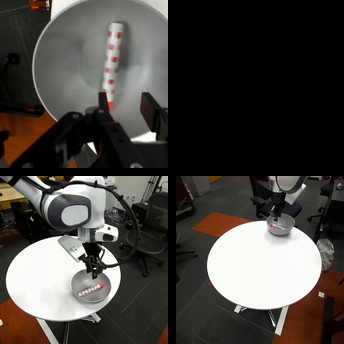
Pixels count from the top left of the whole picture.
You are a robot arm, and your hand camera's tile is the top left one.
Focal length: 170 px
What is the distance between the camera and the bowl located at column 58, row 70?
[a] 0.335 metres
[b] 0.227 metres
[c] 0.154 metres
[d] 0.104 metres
[b]
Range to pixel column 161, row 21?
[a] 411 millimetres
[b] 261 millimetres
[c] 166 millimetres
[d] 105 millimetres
[c]
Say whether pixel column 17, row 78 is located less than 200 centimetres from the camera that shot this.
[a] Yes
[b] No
[a]
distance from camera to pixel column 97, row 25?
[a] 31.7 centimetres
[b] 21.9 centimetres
[b]
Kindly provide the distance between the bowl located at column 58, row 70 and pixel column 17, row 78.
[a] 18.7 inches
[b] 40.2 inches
[b]
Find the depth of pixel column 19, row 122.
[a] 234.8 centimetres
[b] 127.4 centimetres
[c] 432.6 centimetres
[b]
